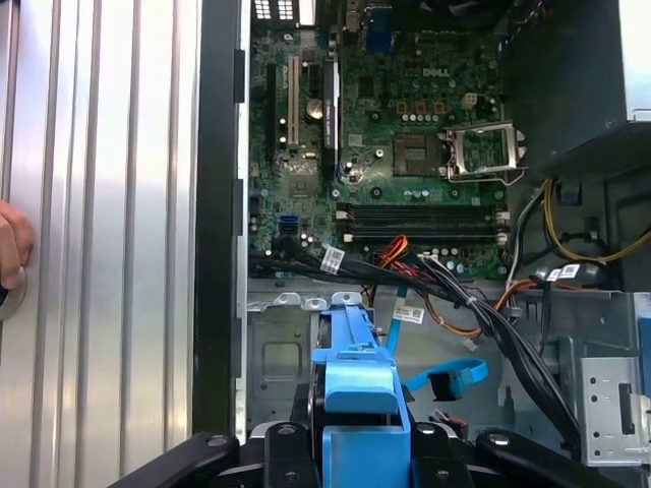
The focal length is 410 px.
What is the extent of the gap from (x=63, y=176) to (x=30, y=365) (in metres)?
0.182

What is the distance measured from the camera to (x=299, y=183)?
378 millimetres

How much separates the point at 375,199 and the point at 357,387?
284 millimetres

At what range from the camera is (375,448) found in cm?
10.6

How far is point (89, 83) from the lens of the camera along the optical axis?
0.397m

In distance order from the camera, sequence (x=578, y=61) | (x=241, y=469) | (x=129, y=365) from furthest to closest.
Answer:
(x=129, y=365) → (x=578, y=61) → (x=241, y=469)

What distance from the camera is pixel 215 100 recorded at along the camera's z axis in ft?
0.724

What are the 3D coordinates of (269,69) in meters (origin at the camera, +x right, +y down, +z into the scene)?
(-0.051, -0.170, 0.383)

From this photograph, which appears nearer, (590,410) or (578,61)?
(590,410)

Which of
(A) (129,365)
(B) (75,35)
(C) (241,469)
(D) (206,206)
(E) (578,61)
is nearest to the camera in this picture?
(C) (241,469)

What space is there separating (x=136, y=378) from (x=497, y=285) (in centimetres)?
35.2

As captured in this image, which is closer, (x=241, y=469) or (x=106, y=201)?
(x=241, y=469)

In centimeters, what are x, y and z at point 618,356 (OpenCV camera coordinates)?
(18.0, 6.6, 24.3)

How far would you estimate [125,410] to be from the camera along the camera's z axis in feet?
1.225

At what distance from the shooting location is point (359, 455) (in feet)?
0.347

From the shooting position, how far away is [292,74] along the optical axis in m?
0.377

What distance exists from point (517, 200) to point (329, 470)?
0.363 meters

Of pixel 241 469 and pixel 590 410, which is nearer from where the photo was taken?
pixel 241 469

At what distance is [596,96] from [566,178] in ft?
0.388

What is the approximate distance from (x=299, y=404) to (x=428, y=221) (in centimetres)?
26.7

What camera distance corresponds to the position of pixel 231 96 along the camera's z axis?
222mm

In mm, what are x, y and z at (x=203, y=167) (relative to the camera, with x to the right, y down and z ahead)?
(-64, -44, 218)

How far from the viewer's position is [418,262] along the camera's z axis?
1.088 feet
